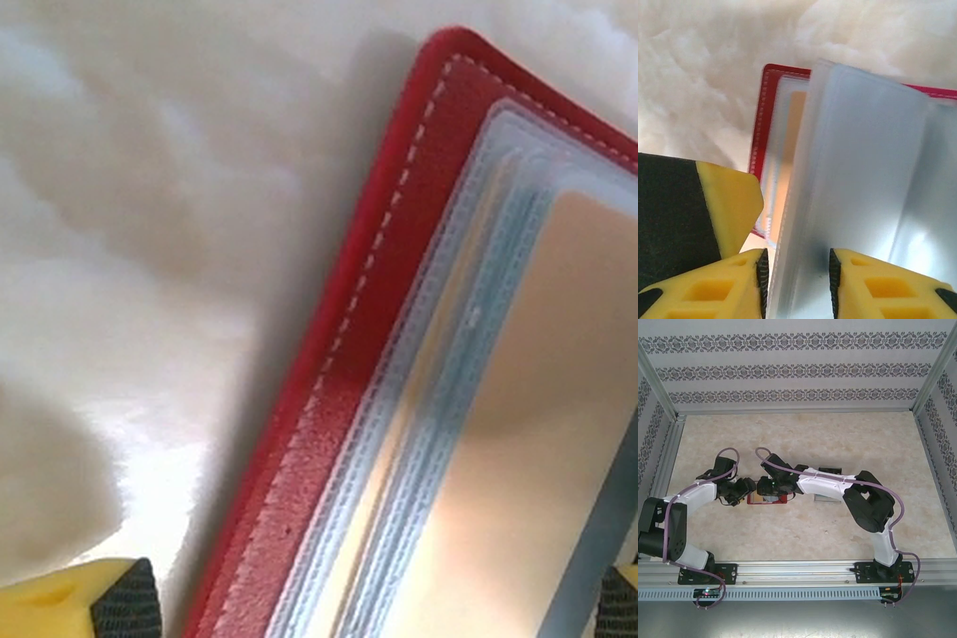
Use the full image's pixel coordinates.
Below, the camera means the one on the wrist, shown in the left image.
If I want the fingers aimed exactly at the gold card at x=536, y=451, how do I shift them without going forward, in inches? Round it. right 1, then up 0
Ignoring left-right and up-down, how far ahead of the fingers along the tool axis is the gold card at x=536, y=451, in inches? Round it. 1
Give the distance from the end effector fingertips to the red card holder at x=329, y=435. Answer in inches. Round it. 1
